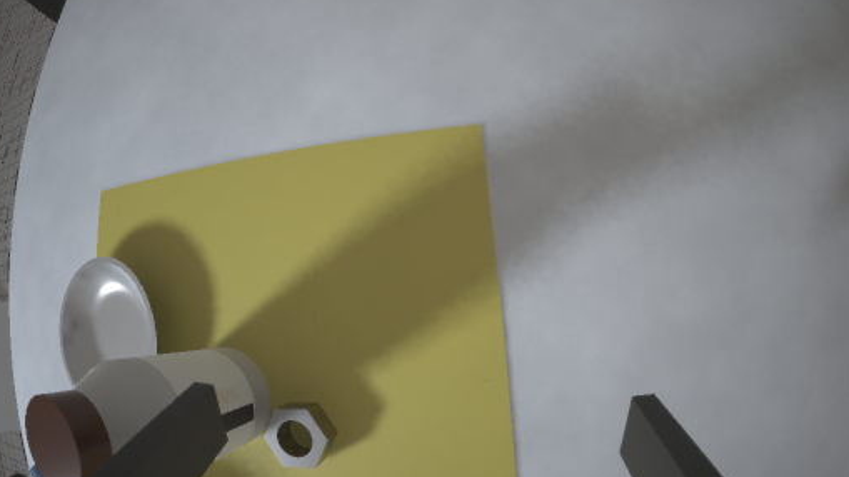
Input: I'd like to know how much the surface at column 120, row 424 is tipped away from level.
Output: 64 degrees.
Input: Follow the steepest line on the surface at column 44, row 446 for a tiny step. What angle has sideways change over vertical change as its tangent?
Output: 90 degrees.
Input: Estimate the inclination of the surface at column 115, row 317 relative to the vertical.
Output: 90 degrees.
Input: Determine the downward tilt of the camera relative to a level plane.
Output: 78 degrees.
